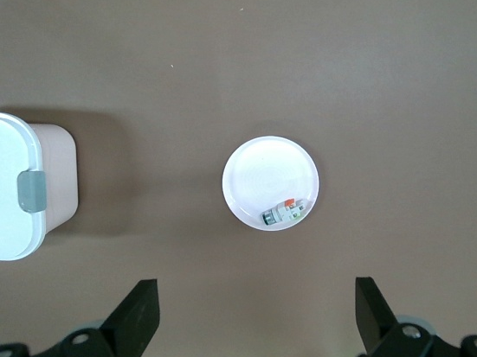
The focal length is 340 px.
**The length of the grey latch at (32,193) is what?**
67 mm

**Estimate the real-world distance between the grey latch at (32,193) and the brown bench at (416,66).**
684 mm

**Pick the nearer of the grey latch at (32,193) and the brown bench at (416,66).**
the grey latch

